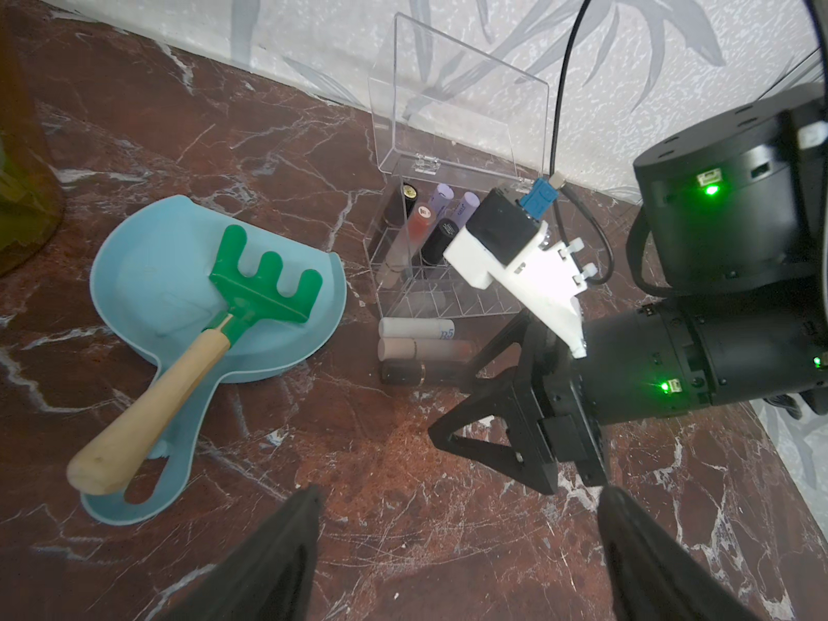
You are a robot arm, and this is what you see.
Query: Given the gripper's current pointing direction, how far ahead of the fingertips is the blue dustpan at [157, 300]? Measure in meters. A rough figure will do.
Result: 0.15
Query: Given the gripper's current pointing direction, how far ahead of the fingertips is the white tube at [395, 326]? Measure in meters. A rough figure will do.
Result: 0.20
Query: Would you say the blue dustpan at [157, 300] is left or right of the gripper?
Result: left
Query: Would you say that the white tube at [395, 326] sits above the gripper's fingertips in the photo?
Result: yes
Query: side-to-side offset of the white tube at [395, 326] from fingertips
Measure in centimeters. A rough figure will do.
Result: left: 5
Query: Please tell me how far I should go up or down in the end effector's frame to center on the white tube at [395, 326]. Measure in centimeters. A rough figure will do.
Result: down: 6
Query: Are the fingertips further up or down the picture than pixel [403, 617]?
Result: up
